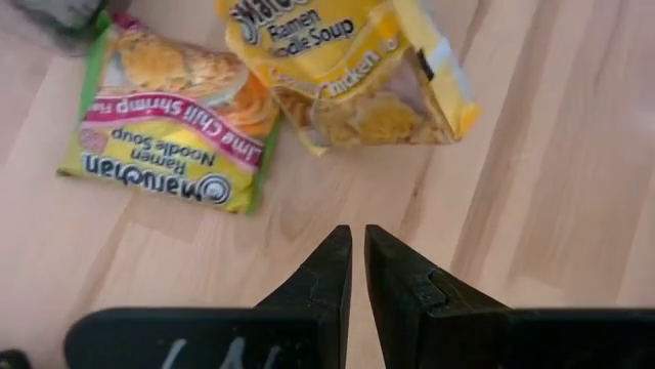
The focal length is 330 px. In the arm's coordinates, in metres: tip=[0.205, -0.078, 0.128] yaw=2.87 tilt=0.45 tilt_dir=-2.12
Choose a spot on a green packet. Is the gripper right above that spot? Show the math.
Green packet: pixel (168, 138)
Spot straight below the gripper: (321, 229)
Offset right in the picture ≈ -0.099 m
Offset up in the picture ≈ 0.058 m
Picture right, in the arm's axes = (cos(yaw), sin(yaw)) = (cos(2.87), sin(2.87)) = (-0.963, 0.268)
Picture up, in the arm's axes = (-sin(yaw), cos(yaw)) = (-0.268, -0.963)
Move = offset right · picture right + offset up · picture up = -0.099 · (-0.963, 0.268) + 0.058 · (-0.268, -0.963) = (0.080, -0.082) m
Goal = tip + move = (0.205, -0.078) + (0.080, -0.082) = (0.285, -0.160) m
Length of the move = √(0.080² + (-0.082)²) = 0.115 m
Lined up (within 0.02 m)? 0.115 ≥ 0.02, so no
